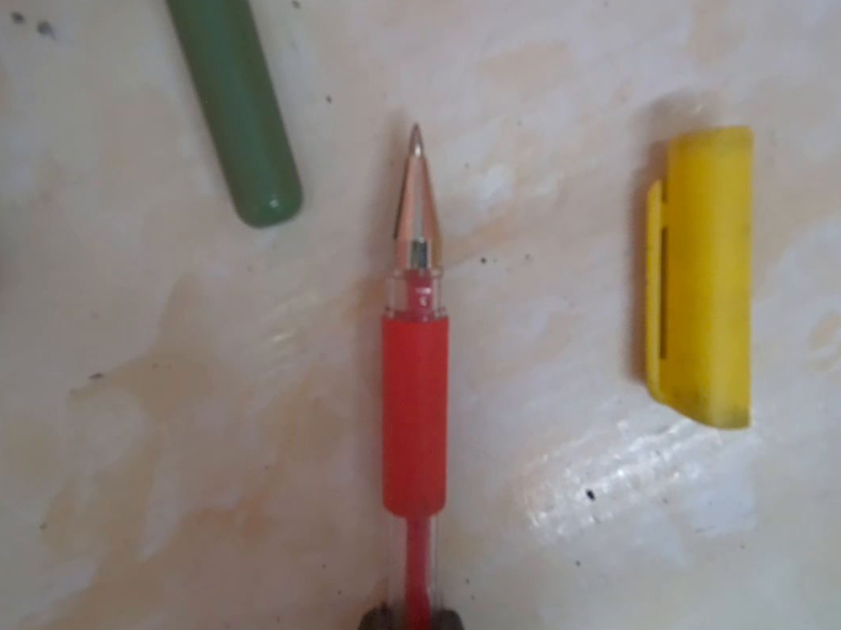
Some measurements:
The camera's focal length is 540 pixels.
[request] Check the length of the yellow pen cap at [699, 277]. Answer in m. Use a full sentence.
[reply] The estimated length of the yellow pen cap at [699, 277] is 0.040 meters.
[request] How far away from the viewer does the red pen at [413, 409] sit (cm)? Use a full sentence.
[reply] The z-distance from the camera to the red pen at [413, 409] is 8.1 centimeters.
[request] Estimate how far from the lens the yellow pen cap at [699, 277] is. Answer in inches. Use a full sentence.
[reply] From the lens, the yellow pen cap at [699, 277] is about 3.1 inches away.
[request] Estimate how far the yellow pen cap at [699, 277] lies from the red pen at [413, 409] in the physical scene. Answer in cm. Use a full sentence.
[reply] In the real scene, the red pen at [413, 409] and the yellow pen cap at [699, 277] are separated by 4.6 centimeters, point to point.
